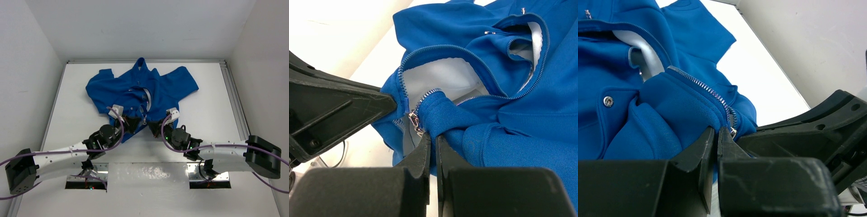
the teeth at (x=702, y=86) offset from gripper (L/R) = left 1.2cm
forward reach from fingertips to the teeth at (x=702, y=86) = 3.0cm
